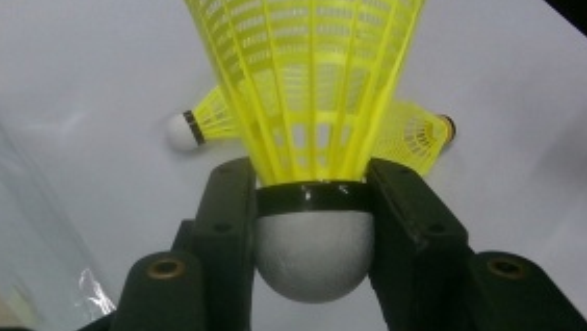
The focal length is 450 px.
What is the true 3D distance from the spot at pixel x=148, y=153 to the spot at pixel x=469, y=313?
[a] 0.54 meters
[b] 0.29 meters
[b]

Would the spot at pixel x=148, y=153 be farther from the viewpoint than the spot at pixel x=483, y=69?
[a] No
[b] Yes
[a]

How distant is the spot at pixel x=3, y=113 from the spot at pixel x=240, y=279?
[a] 0.31 meters
[b] 0.56 meters
[a]

